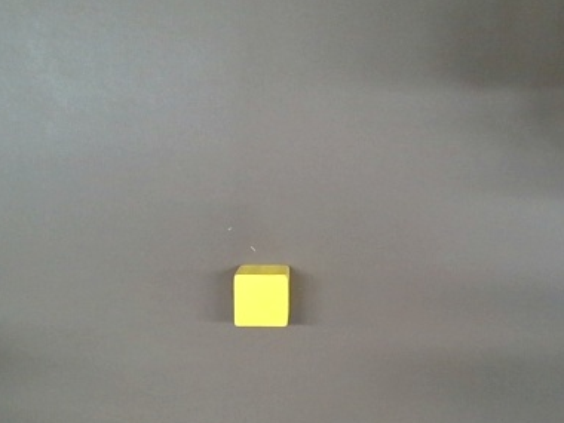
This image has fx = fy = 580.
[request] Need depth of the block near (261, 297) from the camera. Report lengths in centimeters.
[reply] I'd say 52.5 cm.
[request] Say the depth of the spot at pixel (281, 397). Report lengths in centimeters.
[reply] Roughly 58.6 cm from the viewpoint.
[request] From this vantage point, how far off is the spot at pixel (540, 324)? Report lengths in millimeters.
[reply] Maybe 565 mm.
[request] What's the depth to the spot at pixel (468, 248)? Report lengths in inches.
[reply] Somewhere near 22.1 in.
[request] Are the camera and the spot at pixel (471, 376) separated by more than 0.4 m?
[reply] yes
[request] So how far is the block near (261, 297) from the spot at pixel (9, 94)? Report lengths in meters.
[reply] Somewhere around 0.315 m.
